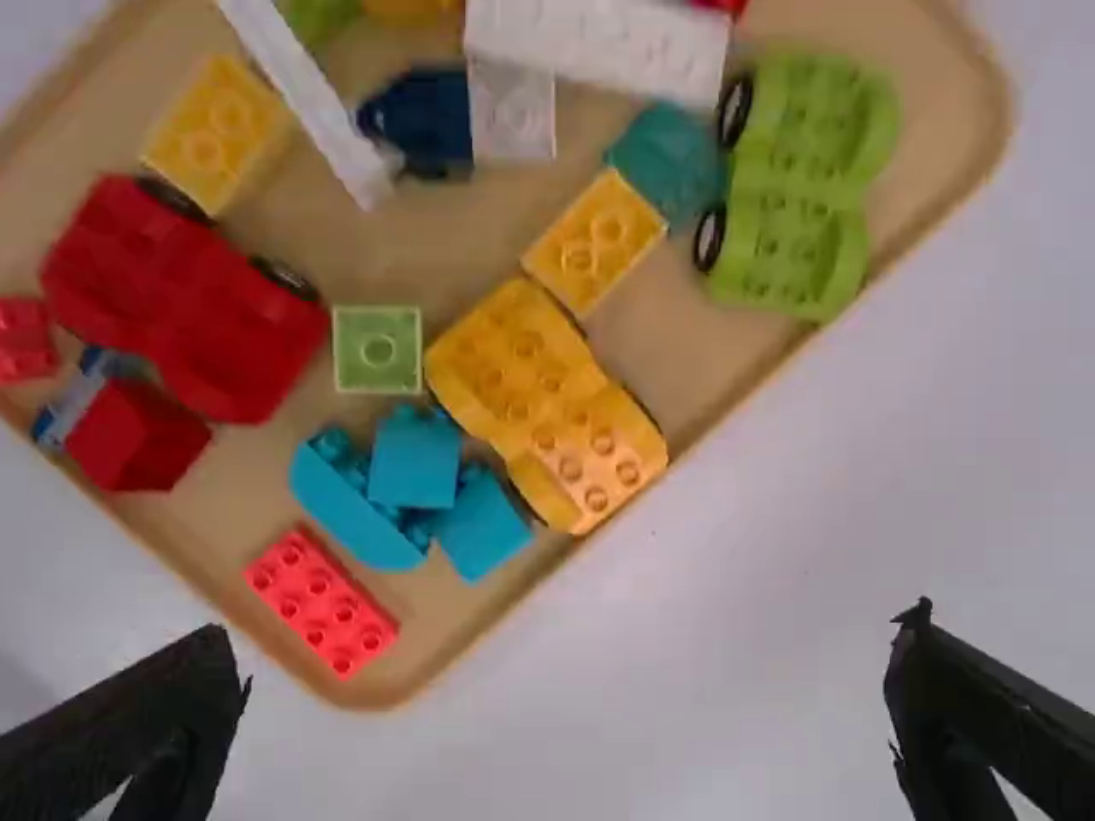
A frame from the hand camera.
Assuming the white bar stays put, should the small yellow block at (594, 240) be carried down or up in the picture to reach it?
Up
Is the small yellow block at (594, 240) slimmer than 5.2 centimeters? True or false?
True
